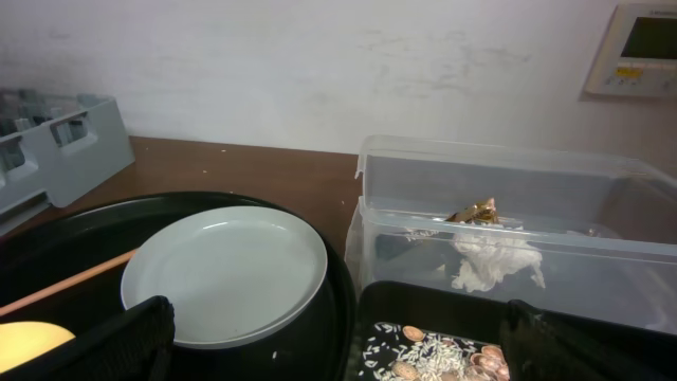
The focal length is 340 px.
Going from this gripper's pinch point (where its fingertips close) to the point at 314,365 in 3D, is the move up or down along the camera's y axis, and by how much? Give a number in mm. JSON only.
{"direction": "down", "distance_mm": 97}

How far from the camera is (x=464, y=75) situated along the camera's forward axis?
0.535m

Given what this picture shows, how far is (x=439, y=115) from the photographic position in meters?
0.572

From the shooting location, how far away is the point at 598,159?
40.6 centimetres

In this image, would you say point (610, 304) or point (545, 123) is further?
point (545, 123)

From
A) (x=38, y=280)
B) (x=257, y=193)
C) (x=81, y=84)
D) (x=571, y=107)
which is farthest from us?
(x=81, y=84)

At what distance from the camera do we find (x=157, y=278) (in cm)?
32.2

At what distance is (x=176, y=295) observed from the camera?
0.308m

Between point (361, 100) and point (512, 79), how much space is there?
23.7cm

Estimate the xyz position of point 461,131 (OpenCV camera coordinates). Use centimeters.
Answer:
(21.4, -9.7, 58.1)

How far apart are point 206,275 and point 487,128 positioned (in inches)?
19.12

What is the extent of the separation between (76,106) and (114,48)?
12.2 cm

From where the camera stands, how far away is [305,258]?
0.347m

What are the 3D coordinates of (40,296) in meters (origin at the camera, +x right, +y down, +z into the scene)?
(-0.262, 0.096, 0.303)

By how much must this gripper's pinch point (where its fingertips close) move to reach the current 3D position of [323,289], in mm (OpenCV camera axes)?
(-11, 58, 224)

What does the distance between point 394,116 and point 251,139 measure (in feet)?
0.853

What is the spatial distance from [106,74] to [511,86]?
0.682 m

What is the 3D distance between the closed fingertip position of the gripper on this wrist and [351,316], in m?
0.191

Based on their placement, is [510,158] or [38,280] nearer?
[38,280]

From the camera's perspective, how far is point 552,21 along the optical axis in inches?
18.98

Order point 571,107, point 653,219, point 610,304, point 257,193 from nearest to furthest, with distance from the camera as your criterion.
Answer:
point 610,304 < point 653,219 < point 257,193 < point 571,107

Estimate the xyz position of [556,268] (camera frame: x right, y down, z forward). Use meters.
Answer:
(0.174, 0.062, 0.267)

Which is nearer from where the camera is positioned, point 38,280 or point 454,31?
point 38,280

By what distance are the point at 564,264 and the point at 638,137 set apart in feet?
1.467

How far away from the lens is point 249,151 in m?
0.610

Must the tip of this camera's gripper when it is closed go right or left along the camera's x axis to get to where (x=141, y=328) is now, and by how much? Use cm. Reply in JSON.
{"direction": "left", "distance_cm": 4.5}

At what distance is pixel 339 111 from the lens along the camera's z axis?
586 mm
